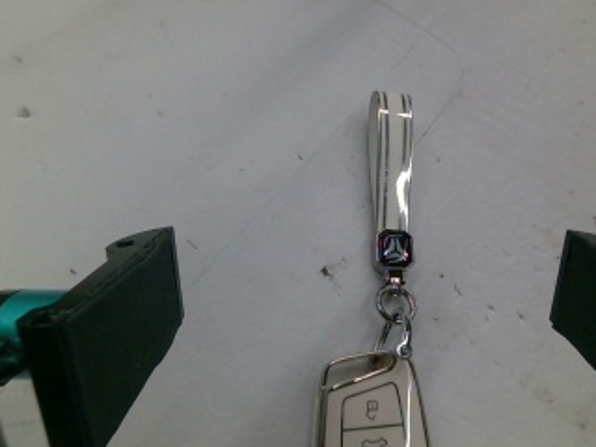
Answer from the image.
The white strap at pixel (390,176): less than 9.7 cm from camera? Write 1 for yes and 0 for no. 0
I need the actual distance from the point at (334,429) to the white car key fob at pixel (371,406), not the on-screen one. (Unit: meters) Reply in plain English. Taking depth into account, the point at (334,429) and the white car key fob at pixel (371,406) are 0.014 m apart.
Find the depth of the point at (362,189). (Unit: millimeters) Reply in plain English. The camera sees the point at (362,189) at a depth of 190 mm.
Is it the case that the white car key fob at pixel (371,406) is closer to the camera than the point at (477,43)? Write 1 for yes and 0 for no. 1
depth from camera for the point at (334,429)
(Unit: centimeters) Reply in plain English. The distance between the lens and the point at (334,429) is 13.3 cm.
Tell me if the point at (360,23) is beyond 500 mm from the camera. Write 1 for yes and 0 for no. 0
